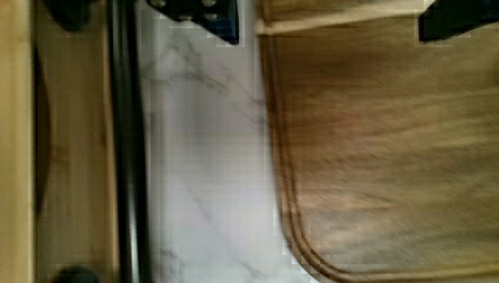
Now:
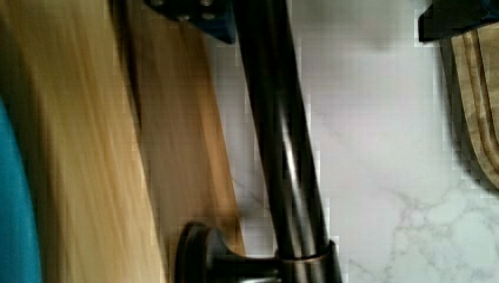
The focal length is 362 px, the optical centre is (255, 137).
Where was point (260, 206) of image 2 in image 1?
hidden
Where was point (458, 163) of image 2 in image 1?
[286, 246]
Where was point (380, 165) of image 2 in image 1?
[235, 243]
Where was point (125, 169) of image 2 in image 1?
[23, 221]
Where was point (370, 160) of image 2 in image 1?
[228, 239]
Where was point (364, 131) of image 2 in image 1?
[226, 217]
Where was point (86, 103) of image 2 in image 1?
[11, 186]
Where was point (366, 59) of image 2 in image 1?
[231, 168]
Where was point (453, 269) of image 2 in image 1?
out of view
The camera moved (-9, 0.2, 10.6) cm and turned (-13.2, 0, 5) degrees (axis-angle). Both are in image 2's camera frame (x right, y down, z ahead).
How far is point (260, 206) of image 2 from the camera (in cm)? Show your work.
Same point in image 1: hidden, so can't triangulate
Estimated depth ≈ 23.4 cm
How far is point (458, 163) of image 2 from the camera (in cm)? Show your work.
Same point in image 1: (286, 246)
Lens distortion: small
Without the rotation = (286, 246) rotated by (13.2, 0, -5) degrees = (290, 157)
Parallax in x = 290 - 458 = -168 px
Pixels from centre = 290 - 255 = 35 px
Depth = (focal length · move right - pixels from centre · move ahead) / parallax = (362 · (-9) - 35 · 10.6) / (-168) = (-3258 - 371) / (-168) = -3629 / (-168) = 21.6 cm
